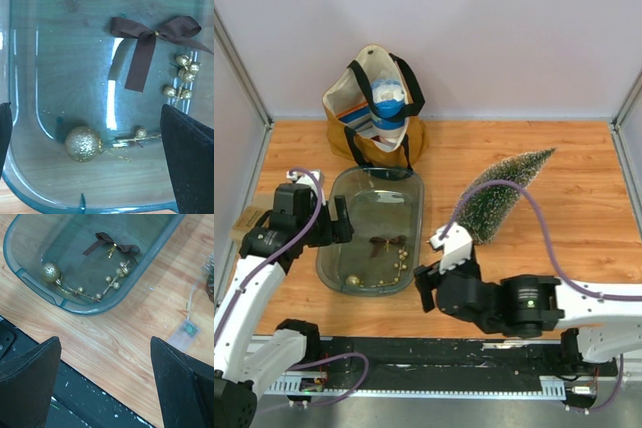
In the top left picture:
(1) Grasp planning: width of the glittery gold ball at (83, 143)? Answer in a sentence.
Solution: I'd say 3.8 centimetres.
(2) What is the depth value of the brown bow at (150, 36)? Tell me briefly.
Solution: Approximately 28.6 centimetres.
